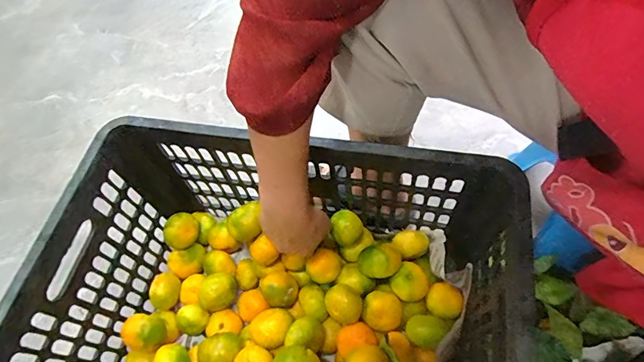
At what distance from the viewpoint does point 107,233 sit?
513mm

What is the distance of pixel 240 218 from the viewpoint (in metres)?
0.57

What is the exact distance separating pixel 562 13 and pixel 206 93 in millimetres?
776

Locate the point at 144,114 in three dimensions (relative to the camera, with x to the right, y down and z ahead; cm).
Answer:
(-38.1, -14.2, 86.9)

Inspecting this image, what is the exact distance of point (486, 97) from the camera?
396 mm

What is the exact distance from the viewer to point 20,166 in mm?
811

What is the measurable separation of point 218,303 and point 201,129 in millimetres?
251

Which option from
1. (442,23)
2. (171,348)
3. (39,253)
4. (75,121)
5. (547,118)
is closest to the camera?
(442,23)

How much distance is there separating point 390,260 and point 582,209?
9.34 inches

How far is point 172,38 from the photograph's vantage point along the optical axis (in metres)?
0.98

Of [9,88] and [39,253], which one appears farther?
[9,88]

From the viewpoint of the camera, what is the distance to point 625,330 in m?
0.53

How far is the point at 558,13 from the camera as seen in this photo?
8.96 inches

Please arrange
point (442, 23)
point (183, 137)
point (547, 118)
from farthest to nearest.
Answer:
1. point (183, 137)
2. point (547, 118)
3. point (442, 23)

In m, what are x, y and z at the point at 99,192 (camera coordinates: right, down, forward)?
(-0.269, 0.014, 0.490)

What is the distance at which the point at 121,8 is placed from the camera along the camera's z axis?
1045 mm

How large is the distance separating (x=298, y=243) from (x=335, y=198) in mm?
108

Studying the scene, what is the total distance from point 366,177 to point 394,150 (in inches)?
2.75

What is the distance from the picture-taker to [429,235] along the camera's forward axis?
60.3cm

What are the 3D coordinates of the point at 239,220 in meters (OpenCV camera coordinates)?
(-0.115, 0.056, 0.567)

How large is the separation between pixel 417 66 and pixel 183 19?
83.1 cm

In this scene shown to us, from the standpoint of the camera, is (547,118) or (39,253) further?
(39,253)

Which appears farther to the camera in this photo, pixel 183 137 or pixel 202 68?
pixel 202 68
